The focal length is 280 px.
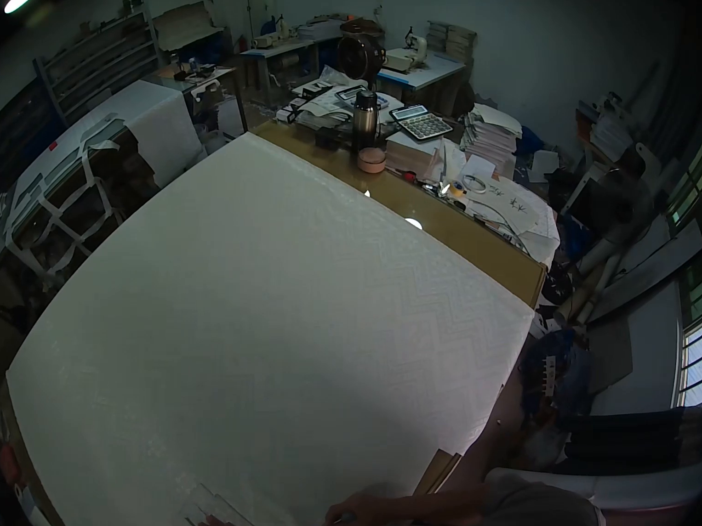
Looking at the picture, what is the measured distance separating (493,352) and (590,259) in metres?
1.74

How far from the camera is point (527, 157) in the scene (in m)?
2.58

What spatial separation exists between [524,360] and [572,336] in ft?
1.22

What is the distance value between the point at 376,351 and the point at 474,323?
9.79 inches

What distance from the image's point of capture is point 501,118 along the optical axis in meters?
1.38

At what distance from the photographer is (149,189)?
1576mm

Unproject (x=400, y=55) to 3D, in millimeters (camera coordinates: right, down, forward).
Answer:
(453, -1792, 1928)

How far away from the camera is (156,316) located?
1.827 feet

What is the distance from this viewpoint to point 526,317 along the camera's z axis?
635 millimetres

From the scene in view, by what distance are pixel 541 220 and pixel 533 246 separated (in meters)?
0.14

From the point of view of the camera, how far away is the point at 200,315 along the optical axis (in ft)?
1.91

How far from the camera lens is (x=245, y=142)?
953 millimetres

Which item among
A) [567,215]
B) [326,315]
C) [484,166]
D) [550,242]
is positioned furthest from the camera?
[567,215]

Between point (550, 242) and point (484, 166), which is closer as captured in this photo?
point (550, 242)

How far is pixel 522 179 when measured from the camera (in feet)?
6.49

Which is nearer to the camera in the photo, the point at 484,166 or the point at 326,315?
the point at 326,315

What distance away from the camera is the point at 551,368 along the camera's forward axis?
124.9 cm

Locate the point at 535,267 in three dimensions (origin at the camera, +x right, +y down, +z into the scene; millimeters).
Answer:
(574, 15, 743)

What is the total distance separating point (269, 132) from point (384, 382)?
1.03 metres

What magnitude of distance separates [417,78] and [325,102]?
1394 millimetres

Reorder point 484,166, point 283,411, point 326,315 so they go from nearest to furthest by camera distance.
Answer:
1. point 283,411
2. point 326,315
3. point 484,166

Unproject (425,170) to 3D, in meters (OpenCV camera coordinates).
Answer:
(0.250, -0.309, 0.884)
